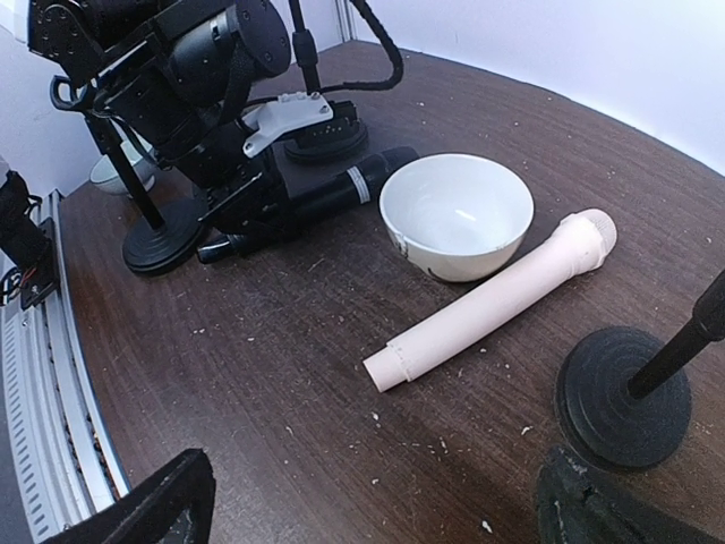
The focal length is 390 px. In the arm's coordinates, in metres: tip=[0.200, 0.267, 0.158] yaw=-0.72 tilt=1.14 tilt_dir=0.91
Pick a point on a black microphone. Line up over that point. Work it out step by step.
Black microphone: at (354, 187)
Where the gripper would land: (404, 517)
Offset right in the picture: about -0.029 m
Offset up in the picture: about 0.278 m
Picture right, in the arm's axes = (cos(yaw), sin(yaw)) = (cos(-0.72), sin(-0.72)) = (0.752, -0.659)
Picture up, in the arm's axes = (-sin(yaw), cos(yaw)) = (0.659, 0.752)
Move = offset right * picture right + offset up * picture up = -0.029 * (0.752, -0.659) + 0.278 * (0.659, 0.752) = (0.161, 0.228) m
Goal = tip + move = (0.200, 0.267) + (0.161, 0.228) = (0.361, 0.495) m
Distance to move = sqrt(0.161^2 + 0.228^2) = 0.279 m
Lined up to begin with (within 0.02 m)? 0.279 >= 0.02, so no
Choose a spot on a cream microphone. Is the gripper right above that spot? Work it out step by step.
Cream microphone: at (582, 240)
Where the gripper would land: (404, 517)
Offset right in the picture: about 0.153 m
Offset up in the picture: about 0.171 m
Picture right, in the arm's axes = (cos(yaw), sin(yaw)) = (cos(-0.72), sin(-0.72)) = (0.752, -0.659)
Picture up, in the arm's axes = (-sin(yaw), cos(yaw)) = (0.659, 0.752)
Move = offset right * picture right + offset up * picture up = 0.153 * (0.752, -0.659) + 0.171 * (0.659, 0.752) = (0.228, 0.028) m
Goal = tip + move = (0.200, 0.267) + (0.228, 0.028) = (0.428, 0.295) m
Distance to move = sqrt(0.228^2 + 0.028^2) = 0.230 m
Lined up (within 0.02 m)? 0.230 >= 0.02, so no
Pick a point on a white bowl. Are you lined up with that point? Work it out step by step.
White bowl: at (457, 212)
Where the gripper would land: (404, 517)
Offset right in the picture: about 0.062 m
Offset up in the picture: about 0.234 m
Picture right, in the arm's axes = (cos(yaw), sin(yaw)) = (cos(-0.72), sin(-0.72)) = (0.752, -0.659)
Picture up, in the arm's axes = (-sin(yaw), cos(yaw)) = (0.659, 0.752)
Move = offset right * picture right + offset up * picture up = 0.062 * (0.752, -0.659) + 0.234 * (0.659, 0.752) = (0.201, 0.135) m
Goal = tip + move = (0.200, 0.267) + (0.201, 0.135) = (0.401, 0.402) m
Distance to move = sqrt(0.201^2 + 0.135^2) = 0.242 m
Lined up (within 0.02 m)? 0.242 >= 0.02, so no
